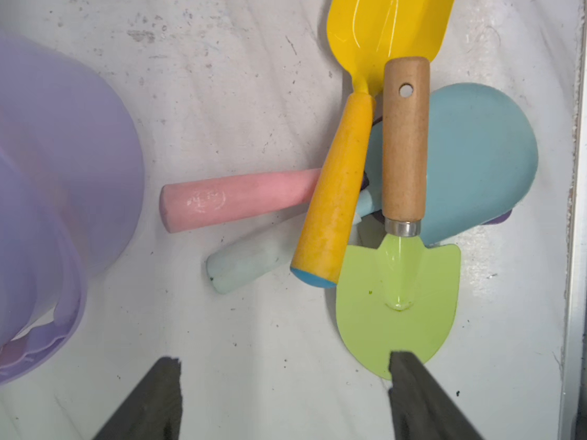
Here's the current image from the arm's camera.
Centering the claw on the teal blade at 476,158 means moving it 0.110 m right and 0.007 m up.
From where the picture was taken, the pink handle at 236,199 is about 0.189 m away.
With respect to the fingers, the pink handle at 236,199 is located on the left.
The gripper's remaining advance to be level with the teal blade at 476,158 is 0.110 m.
